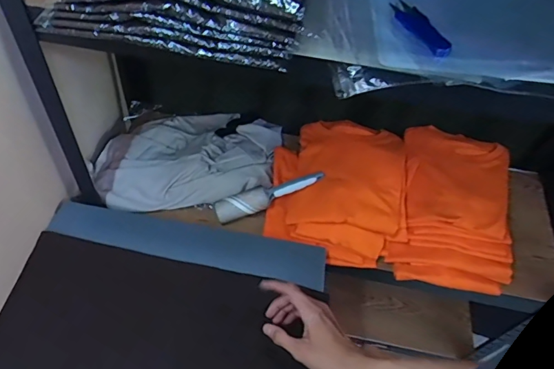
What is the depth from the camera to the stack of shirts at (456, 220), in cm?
82.5
